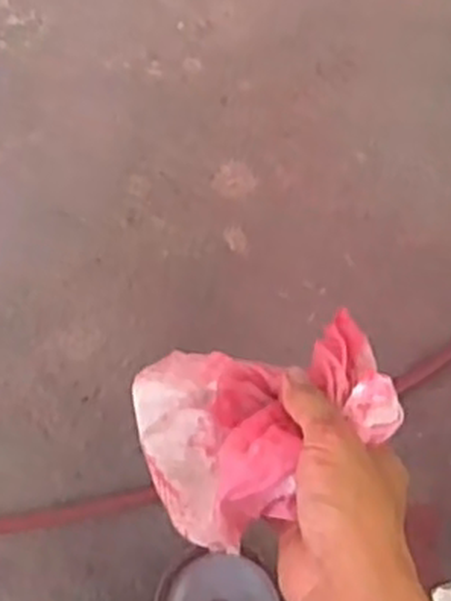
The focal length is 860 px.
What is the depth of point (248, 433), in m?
0.460
